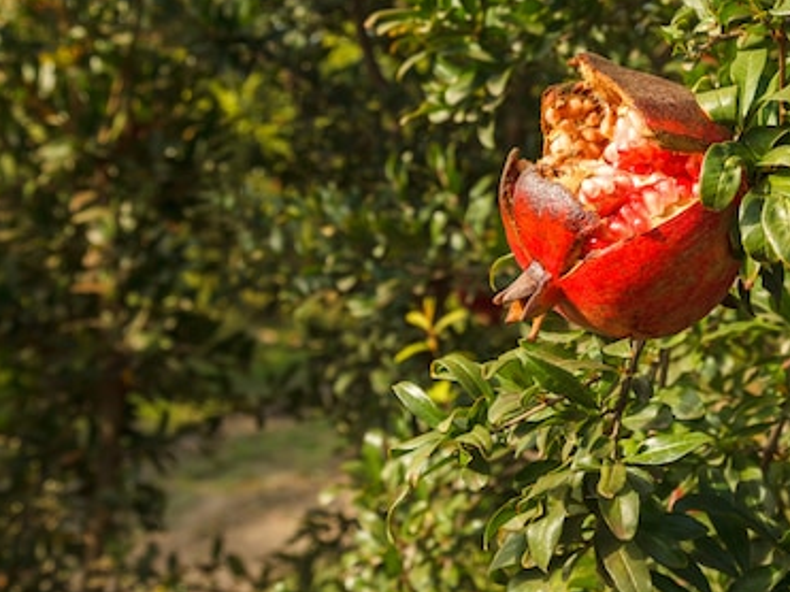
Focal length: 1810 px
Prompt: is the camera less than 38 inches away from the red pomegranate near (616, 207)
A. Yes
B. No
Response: A

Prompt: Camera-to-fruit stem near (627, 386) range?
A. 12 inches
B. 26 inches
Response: B

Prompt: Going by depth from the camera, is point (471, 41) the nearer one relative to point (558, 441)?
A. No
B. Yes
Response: A

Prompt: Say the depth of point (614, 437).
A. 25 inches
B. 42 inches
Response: A

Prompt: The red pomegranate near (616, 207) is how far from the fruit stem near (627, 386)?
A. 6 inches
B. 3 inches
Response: B

